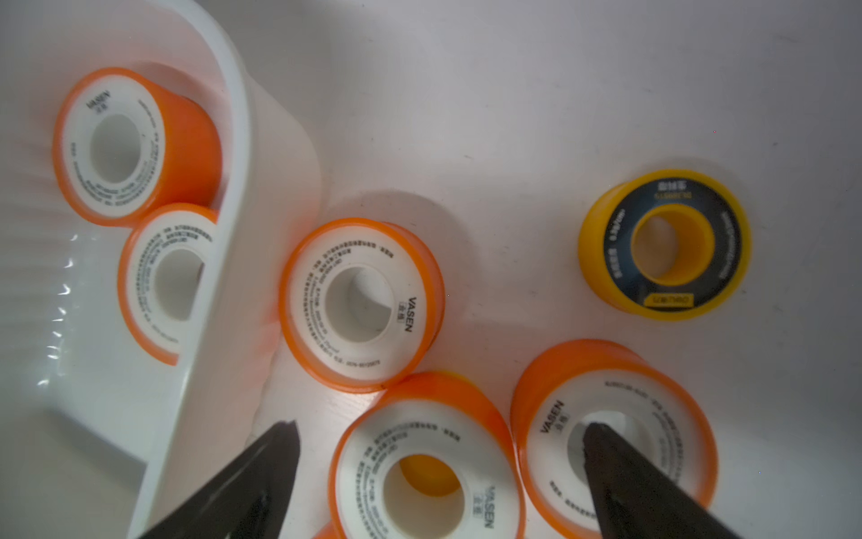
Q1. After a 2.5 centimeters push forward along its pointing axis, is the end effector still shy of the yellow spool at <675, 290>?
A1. Yep.

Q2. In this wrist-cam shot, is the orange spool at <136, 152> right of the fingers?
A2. Nope.

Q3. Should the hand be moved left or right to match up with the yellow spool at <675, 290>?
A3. right

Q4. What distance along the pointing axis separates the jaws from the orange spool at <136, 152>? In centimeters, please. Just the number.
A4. 9.3

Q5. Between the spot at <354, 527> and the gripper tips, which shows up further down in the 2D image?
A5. The spot at <354, 527>.

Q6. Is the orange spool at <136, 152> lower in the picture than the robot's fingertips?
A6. Nope.

